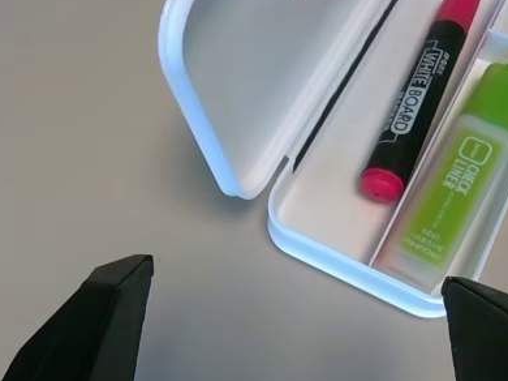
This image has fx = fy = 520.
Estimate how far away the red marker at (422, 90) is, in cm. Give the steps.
Actual size: about 1.7 cm
Endpoints: (404, 82), (440, 99)
Size in the image = sqrt((440 - 404)^2 + (99 - 82)^2) = 40 px
Distance = focal length * actual size / size in the image = 520 * 1.7 / 40 = 22.1 cm
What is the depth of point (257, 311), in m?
0.201
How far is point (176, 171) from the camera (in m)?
0.228
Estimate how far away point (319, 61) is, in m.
0.220
